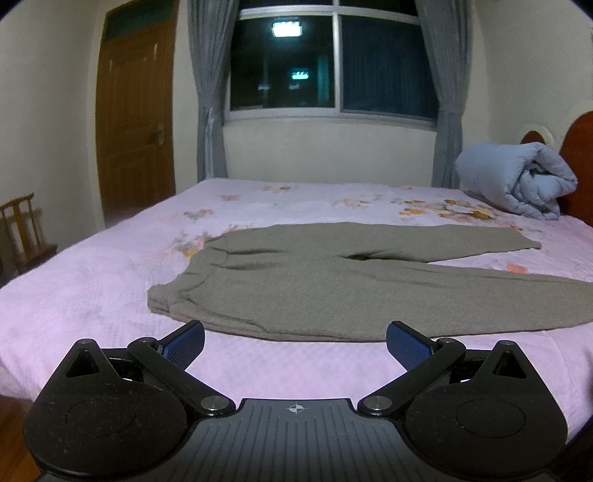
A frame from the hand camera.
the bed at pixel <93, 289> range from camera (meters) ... 0.366
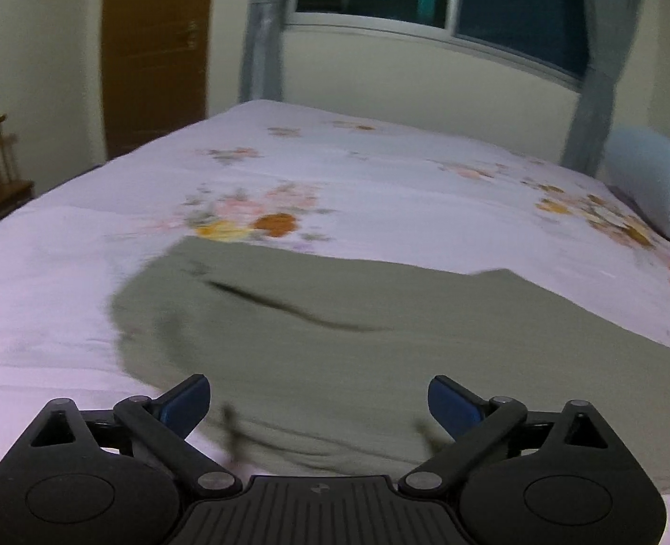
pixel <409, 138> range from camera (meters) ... 0.990
